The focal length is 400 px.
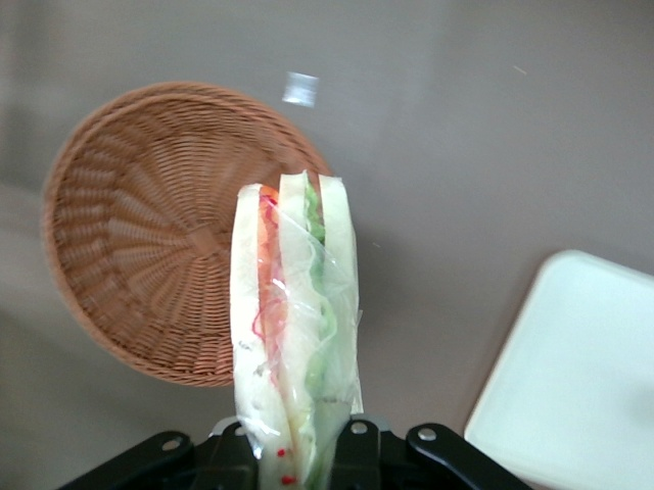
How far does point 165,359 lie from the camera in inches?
16.19

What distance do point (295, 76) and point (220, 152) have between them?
0.11 meters

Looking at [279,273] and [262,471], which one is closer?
[262,471]

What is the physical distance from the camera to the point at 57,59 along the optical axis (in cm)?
40.0

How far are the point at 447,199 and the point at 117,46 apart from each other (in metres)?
0.37

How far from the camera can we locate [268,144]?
14.99 inches

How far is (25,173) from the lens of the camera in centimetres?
42.5

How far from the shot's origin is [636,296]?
423 millimetres

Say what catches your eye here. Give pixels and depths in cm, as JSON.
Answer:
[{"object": "sandwich", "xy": [294, 316], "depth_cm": 12.6}, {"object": "empty basket", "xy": [153, 245], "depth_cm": 42.1}, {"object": "tray", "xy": [582, 379], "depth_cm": 44.3}]

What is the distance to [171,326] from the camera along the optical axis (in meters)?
0.44

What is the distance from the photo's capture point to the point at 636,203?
40.7 cm

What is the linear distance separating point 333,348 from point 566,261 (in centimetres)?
38.5

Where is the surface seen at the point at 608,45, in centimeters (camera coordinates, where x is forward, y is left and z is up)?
(37.9, -26.7, 19.8)

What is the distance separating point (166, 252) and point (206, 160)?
108 millimetres

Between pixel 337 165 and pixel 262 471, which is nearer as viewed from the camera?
pixel 262 471

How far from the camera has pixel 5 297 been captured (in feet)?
1.49

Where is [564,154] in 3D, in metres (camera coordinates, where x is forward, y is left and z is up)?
(0.400, -0.238, 0.098)

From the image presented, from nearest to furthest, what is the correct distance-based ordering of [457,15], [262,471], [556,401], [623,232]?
[262,471] → [457,15] → [623,232] → [556,401]
